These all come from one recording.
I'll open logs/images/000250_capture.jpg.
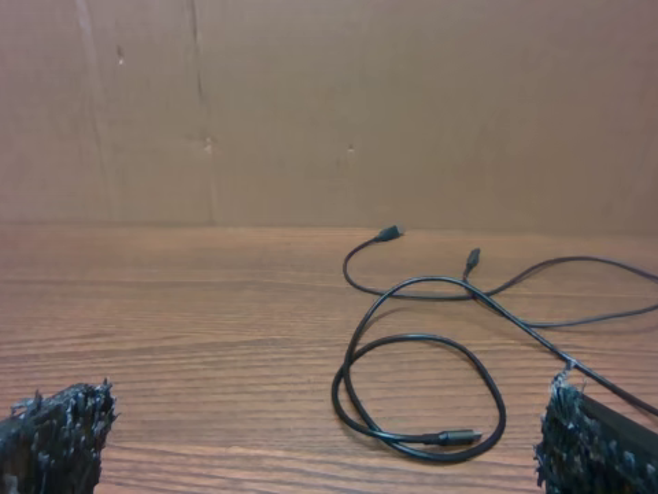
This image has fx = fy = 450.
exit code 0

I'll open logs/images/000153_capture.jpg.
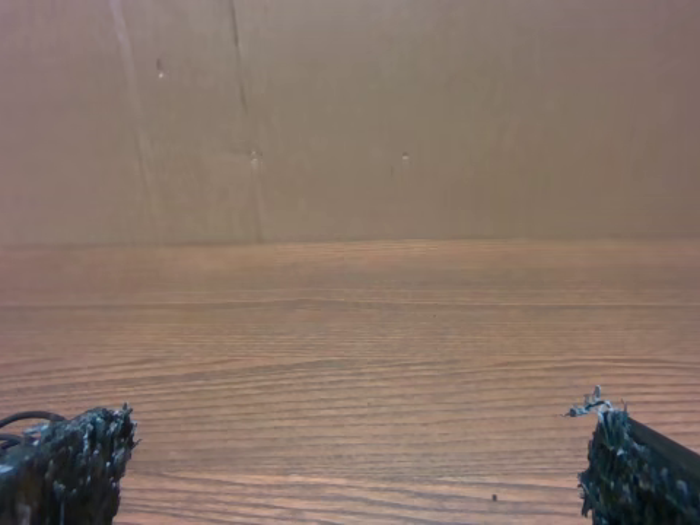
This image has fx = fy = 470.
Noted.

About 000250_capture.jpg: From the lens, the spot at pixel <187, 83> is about 22.1 in away.
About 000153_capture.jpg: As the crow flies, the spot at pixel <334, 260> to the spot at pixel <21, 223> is 18.0 in.
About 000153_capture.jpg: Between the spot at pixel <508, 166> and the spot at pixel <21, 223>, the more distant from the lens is the spot at pixel <21, 223>.
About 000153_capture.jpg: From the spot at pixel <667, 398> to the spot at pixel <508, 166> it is 12.9 in.
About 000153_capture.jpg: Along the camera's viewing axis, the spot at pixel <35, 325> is 19.3 in out.
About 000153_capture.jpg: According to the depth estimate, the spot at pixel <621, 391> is 13.9 in from the camera.
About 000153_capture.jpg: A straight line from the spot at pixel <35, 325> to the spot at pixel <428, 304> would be 15.8 in long.
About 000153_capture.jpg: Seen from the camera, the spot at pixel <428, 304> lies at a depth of 19.1 in.
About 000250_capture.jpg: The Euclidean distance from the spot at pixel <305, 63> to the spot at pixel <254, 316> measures 12.4 in.
